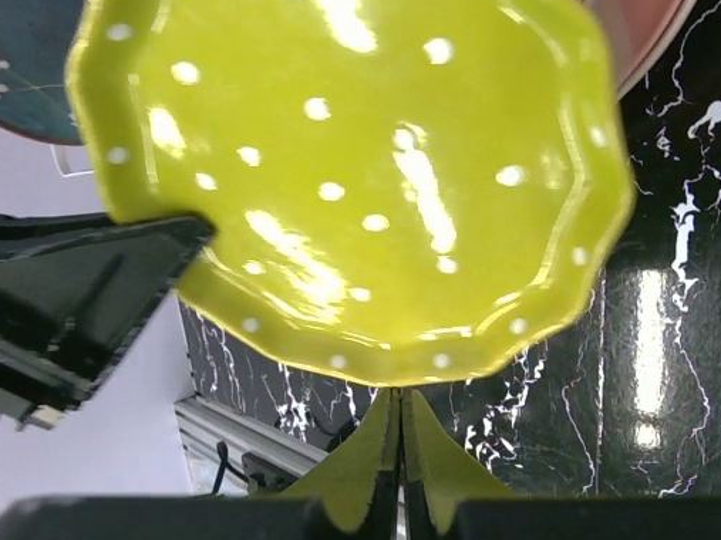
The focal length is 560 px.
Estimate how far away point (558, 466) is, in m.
0.374
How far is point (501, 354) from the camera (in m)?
0.224
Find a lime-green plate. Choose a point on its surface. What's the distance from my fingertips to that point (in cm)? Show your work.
Where the fingertips would meet: at (400, 398), depth ≈ 14.9 cm
Lime-green plate: at (398, 149), depth ≈ 19.7 cm
Forward = object depth - fingertip depth = 19.7 - 14.9 = 4.8 cm
Right of the fingertips ≈ -0.1 cm
Down from the fingertips ≈ -8.2 cm
Distance = sqrt(forward^2 + right^2 + down^2) = sqrt(4.8^2 + (-0.1)^2 + (-8.2)^2) = 9.5 cm
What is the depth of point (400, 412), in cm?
12.0
